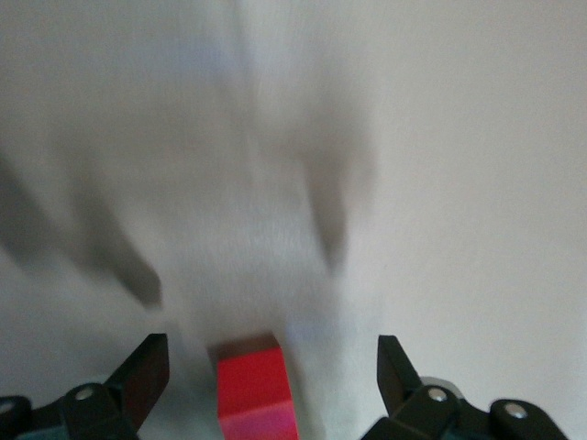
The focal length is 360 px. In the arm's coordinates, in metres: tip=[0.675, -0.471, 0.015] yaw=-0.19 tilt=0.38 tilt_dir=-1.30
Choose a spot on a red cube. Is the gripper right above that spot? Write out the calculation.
Red cube: at (254, 397)
Spot straight below the gripper: (268, 327)
Offset right in the picture ≈ -0.010 m
Offset up in the picture ≈ -0.010 m
Picture right, in the arm's axes = (cos(yaw), sin(yaw)) = (cos(-0.19), sin(-0.19)) = (0.982, -0.189)
Picture up, in the arm's axes = (-sin(yaw), cos(yaw)) = (0.189, 0.982)
Move = offset right × picture right + offset up × picture up = -0.010 × (0.982, -0.189) + (-0.010) × (0.189, 0.982) = (-0.012, -0.008) m
Goal = tip + move = (0.675, -0.471) + (-0.012, -0.008) = (0.663, -0.479) m
Length of the move = √((-0.012)² + (-0.008)²) = 0.014 m
Lined up (within 0.02 m)? 0.014 < 0.02, so yes
